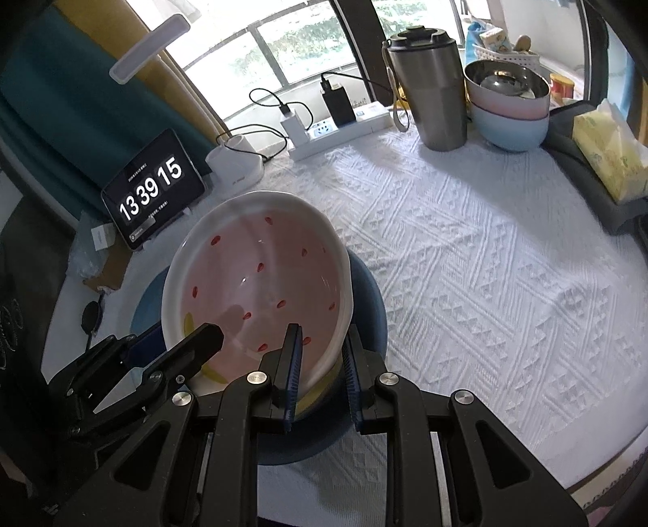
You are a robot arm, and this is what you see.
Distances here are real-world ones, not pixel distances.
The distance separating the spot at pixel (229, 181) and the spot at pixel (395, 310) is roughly 39 centimeters.
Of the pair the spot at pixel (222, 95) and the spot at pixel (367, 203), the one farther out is the spot at pixel (222, 95).
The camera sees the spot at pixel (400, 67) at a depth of 21 centimeters.
